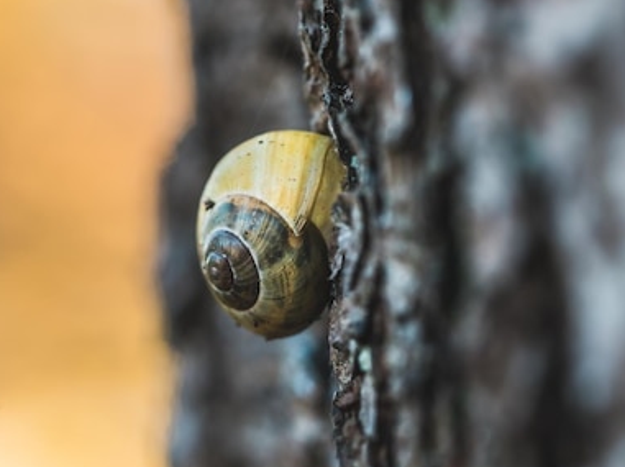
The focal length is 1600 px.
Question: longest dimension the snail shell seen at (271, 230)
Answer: About 2.0 centimeters.

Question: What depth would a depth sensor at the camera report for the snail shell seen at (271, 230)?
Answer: About 15.7 centimeters.

